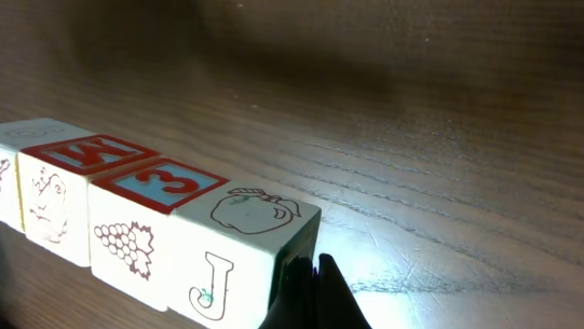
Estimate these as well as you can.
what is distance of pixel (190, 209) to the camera About 96 mm
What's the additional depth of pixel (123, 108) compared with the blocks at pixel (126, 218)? About 148 mm
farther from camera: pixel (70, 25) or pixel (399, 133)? Pixel (70, 25)
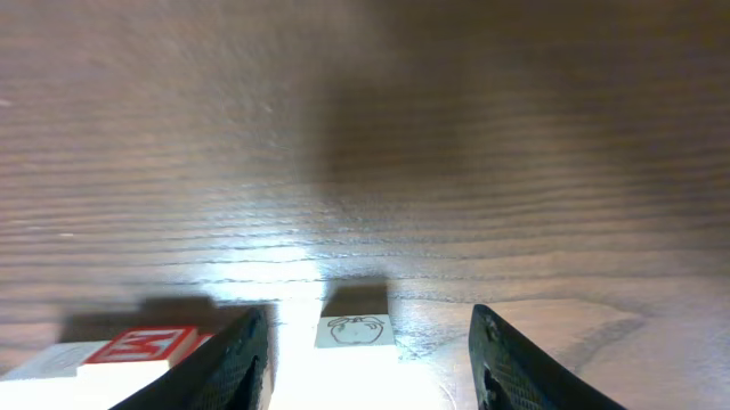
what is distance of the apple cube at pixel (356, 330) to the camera About 145 mm
